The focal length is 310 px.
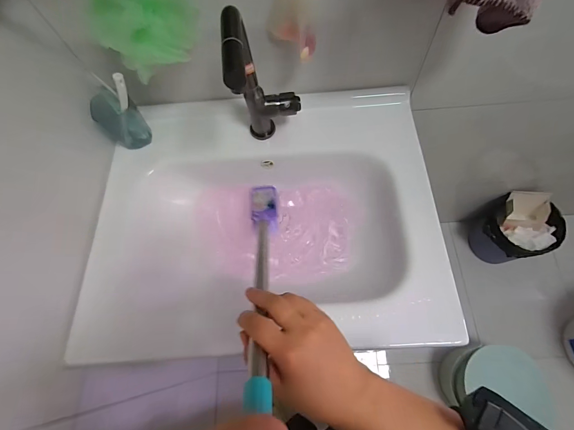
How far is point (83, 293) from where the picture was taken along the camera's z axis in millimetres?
518

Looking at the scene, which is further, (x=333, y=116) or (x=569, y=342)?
(x=569, y=342)

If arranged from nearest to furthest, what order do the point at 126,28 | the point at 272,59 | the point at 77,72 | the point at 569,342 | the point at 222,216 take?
the point at 126,28, the point at 77,72, the point at 272,59, the point at 222,216, the point at 569,342

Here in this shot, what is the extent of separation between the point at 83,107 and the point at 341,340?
1.739 ft

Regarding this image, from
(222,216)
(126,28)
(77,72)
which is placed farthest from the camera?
(222,216)

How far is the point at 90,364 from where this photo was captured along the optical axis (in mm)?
477

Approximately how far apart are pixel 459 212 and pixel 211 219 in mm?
1187

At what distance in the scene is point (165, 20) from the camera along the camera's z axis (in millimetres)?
391

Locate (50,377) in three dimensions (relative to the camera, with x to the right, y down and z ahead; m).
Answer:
(-0.318, 0.218, 0.431)

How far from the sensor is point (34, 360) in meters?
0.412

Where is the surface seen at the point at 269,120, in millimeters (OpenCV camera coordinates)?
(-33, -187, 593)

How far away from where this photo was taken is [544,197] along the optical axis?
3.834ft

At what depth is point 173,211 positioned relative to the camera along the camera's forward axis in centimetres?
61.2

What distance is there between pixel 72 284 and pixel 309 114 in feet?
1.723

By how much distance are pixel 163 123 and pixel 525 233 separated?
1345 mm

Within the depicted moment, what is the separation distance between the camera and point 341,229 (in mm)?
629

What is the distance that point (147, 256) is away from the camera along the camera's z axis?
22.77 inches

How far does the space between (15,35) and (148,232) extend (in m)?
0.338

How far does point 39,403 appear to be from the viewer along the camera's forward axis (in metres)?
0.417

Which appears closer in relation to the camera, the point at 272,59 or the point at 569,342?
the point at 272,59

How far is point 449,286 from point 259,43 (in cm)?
54.1

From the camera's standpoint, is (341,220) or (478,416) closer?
(478,416)

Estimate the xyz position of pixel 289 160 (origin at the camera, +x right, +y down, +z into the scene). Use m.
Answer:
(0.006, -0.122, 0.672)
